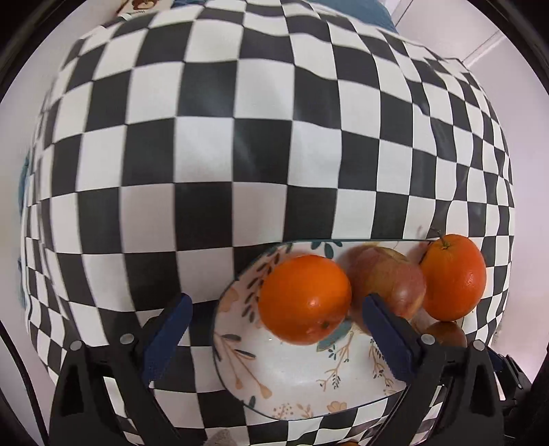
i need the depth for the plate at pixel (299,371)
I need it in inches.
Approximately 6.3 inches.
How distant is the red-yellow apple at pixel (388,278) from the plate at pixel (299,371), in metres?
Approximately 0.115 metres.
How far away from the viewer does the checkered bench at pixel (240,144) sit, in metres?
Approximately 0.127 metres.
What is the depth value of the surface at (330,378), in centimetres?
Approximately 16.1 centimetres.
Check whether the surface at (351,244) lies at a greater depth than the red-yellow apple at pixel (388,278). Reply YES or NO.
YES.
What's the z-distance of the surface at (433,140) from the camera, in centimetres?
Approximately 15.2 centimetres.
